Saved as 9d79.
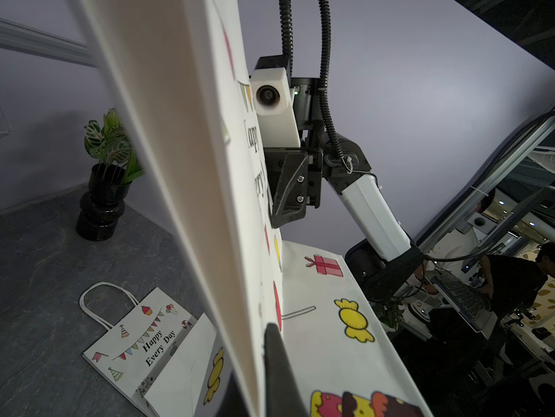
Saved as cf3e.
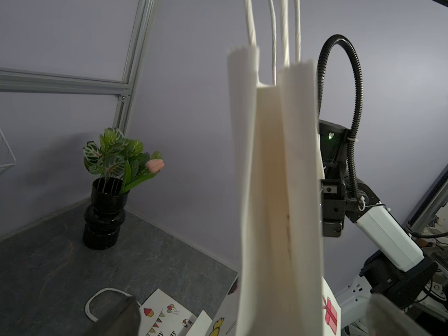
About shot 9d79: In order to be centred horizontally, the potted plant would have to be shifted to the right.
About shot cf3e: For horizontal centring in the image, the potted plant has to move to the right.
